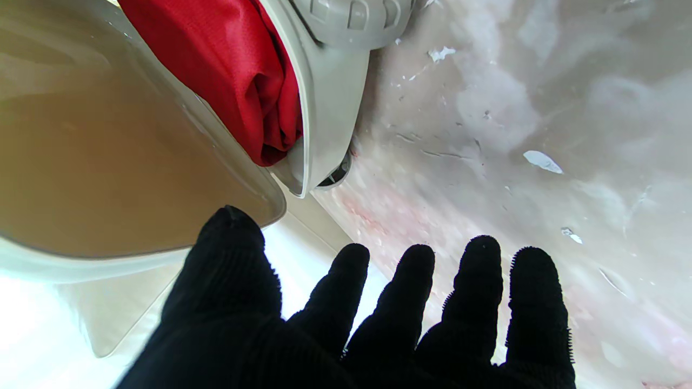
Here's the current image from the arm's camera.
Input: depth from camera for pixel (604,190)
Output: 12.3 cm
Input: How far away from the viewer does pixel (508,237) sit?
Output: 18.4 cm
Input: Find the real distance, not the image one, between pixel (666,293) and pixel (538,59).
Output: 12.0 cm
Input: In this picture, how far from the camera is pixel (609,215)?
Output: 12.8 cm
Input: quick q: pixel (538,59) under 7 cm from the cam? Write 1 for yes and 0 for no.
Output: 0
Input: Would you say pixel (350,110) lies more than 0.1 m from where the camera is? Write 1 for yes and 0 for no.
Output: 1
